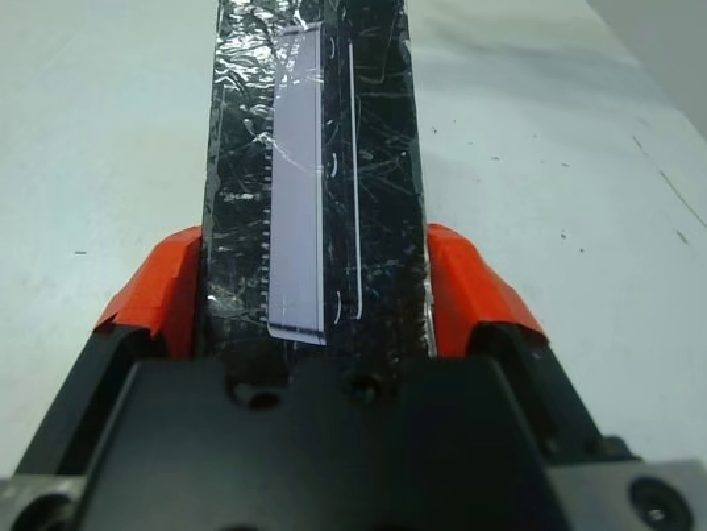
<question>Estimate the depth separation of the spot at pixel (161, 82) relative to the spot at pixel (69, 231). [inches] A rough figure will do.</question>
<answer>2 inches</answer>
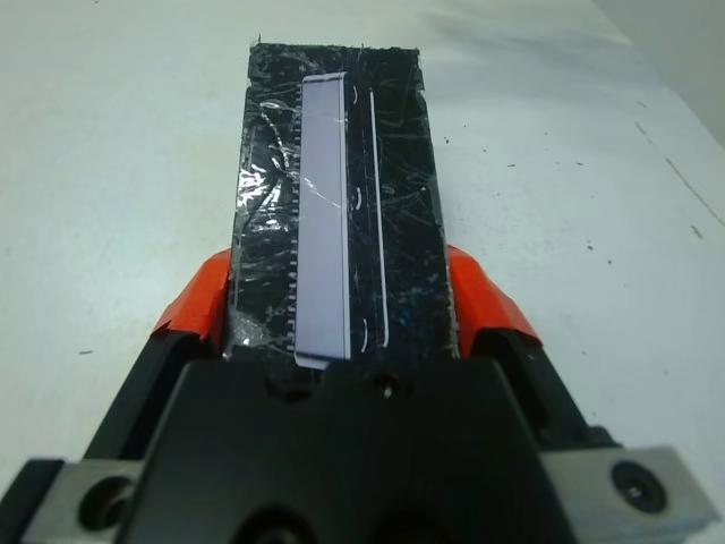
<question>Estimate the depth separation of the spot at pixel (579, 75) relative to the spot at pixel (326, 108). [inches] A rough figure will do.</question>
<answer>4 inches</answer>
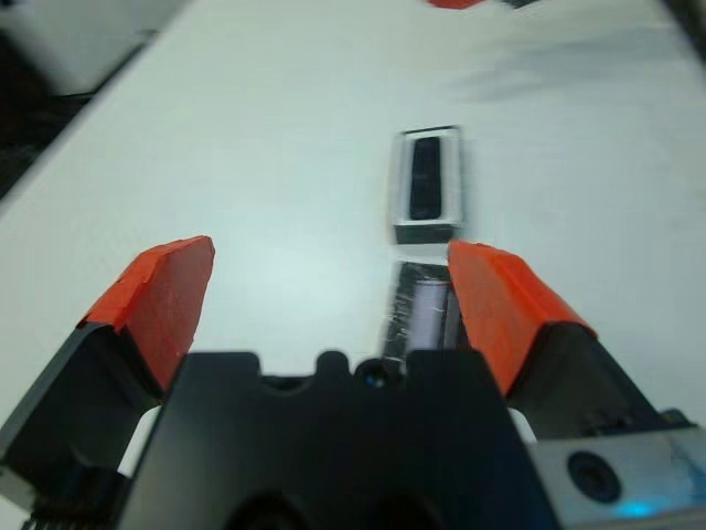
<question>Estimate the depth separation of the spot at pixel (464, 38) relative to the spot at pixel (160, 327). [inches] A rough figure will do.</question>
<answer>10 inches</answer>
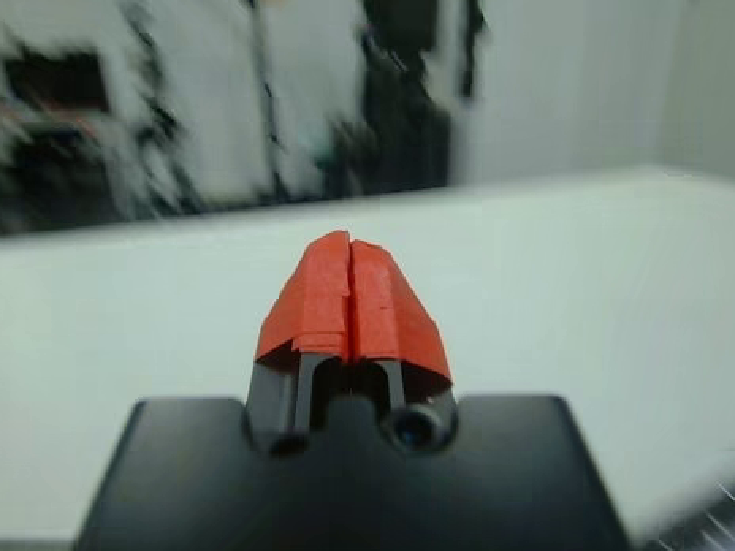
<question>Estimate the depth separation of the spot at pixel (232, 102) relative to the spot at pixel (661, 393). [inches] A rough figure will do.</question>
<answer>100 inches</answer>
